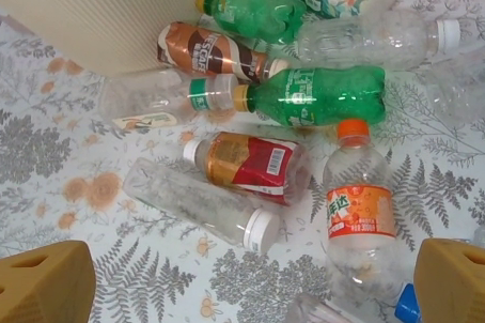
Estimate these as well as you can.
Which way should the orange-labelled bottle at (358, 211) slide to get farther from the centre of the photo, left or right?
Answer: Right
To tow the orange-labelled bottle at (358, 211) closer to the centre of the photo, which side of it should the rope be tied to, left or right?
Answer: Left
